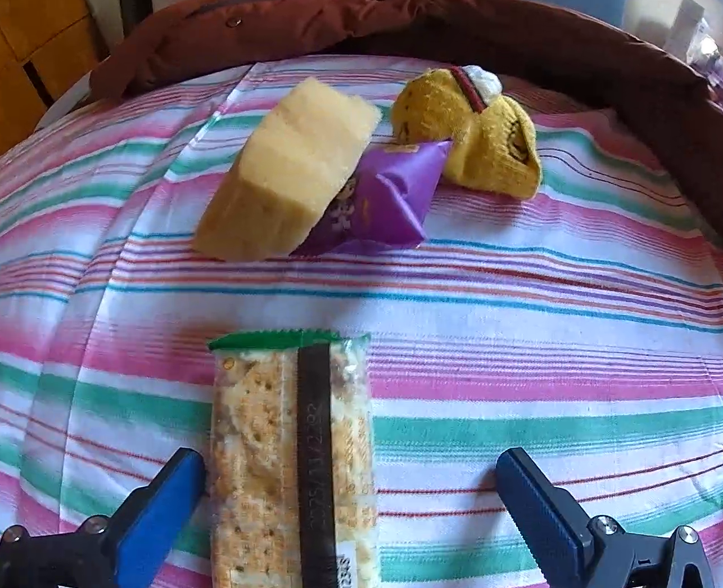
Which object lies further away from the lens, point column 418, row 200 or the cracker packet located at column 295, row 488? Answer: Point column 418, row 200
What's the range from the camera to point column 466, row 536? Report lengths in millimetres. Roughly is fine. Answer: Roughly 90 millimeters
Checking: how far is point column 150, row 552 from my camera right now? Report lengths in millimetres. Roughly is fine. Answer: Roughly 56 millimeters
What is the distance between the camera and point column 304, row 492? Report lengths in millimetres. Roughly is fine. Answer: Roughly 81 millimeters
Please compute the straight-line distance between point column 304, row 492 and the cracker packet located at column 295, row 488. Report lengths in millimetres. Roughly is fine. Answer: Roughly 3 millimeters
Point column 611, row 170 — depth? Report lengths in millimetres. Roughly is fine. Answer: Roughly 185 millimeters
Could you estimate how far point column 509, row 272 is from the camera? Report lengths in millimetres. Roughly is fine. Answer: Roughly 141 millimeters
